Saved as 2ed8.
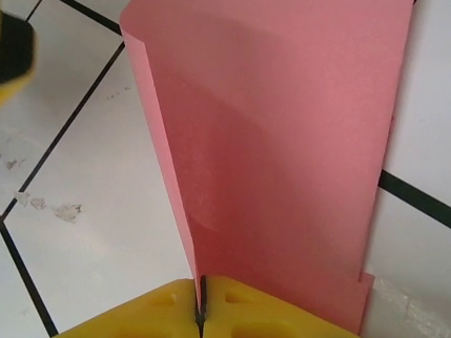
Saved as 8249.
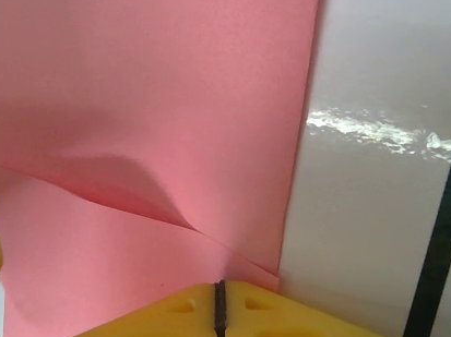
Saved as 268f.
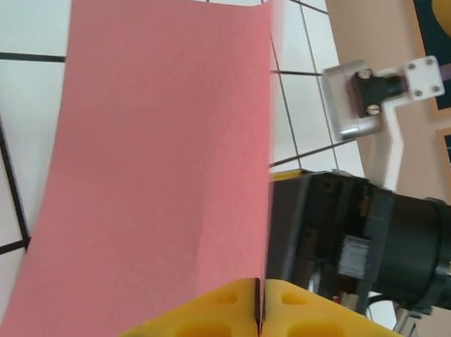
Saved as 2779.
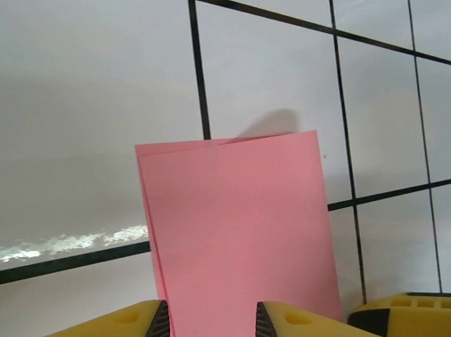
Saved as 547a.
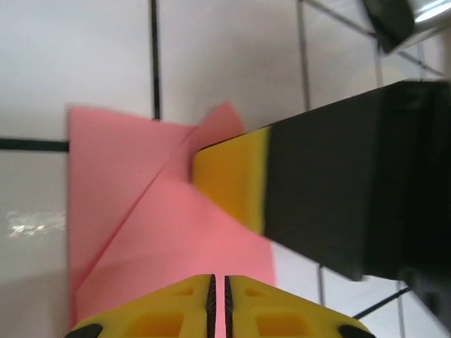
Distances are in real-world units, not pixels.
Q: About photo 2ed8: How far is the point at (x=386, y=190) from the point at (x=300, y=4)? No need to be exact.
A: 63 mm
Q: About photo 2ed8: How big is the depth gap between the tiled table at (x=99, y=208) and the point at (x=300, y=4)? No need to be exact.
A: 21 mm
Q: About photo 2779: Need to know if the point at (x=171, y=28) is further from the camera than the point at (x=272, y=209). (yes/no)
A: no
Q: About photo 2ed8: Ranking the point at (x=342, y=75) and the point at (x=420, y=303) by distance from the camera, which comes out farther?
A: the point at (x=342, y=75)
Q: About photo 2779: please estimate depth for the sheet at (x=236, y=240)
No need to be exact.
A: 152 mm
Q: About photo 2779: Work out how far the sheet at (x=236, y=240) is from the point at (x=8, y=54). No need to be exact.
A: 107 mm
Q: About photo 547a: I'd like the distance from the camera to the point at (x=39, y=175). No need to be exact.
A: 97 mm
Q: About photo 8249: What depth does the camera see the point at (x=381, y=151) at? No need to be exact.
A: 76 mm
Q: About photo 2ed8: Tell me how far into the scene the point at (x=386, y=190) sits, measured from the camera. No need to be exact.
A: 99 mm
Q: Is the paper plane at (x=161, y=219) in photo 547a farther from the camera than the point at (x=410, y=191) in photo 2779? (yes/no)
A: no
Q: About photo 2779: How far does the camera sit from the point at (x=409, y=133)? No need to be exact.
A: 258 mm
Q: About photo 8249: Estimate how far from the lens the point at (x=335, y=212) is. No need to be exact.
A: 82 mm
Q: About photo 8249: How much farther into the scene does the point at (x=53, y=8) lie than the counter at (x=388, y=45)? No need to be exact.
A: 43 mm
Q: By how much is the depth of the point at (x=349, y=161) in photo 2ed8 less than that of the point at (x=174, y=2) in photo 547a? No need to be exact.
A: 33 mm
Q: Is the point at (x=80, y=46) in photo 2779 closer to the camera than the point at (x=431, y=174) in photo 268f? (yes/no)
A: yes
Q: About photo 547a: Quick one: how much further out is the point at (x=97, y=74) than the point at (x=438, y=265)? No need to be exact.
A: 23 mm
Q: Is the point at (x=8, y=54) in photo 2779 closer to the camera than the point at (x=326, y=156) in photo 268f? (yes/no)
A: yes
